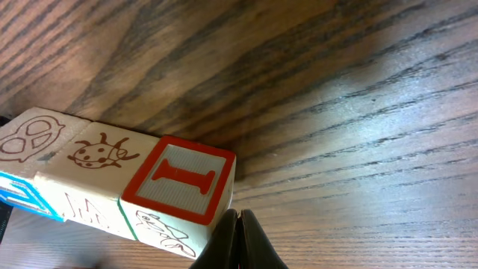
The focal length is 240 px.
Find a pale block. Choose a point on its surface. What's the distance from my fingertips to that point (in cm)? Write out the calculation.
Where the fingertips would meet: at (236, 222), depth ≈ 9.5 cm
Pale block: at (175, 201), depth ≈ 7.4 cm
Forward = object depth - fingertip depth = 7.4 - 9.5 = -2.1 cm
Right of the fingertips ≈ -1.9 cm
Down from the fingertips ≈ -1.4 cm
Total distance = √(forward² + right² + down²) = √((-2.1)² + (-1.9)² + (-1.4)²) = 3.2 cm
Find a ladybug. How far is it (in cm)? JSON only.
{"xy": [98, 155], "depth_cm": 8.5}
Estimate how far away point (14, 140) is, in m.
0.088
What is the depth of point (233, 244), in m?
0.070
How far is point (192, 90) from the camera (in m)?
0.077
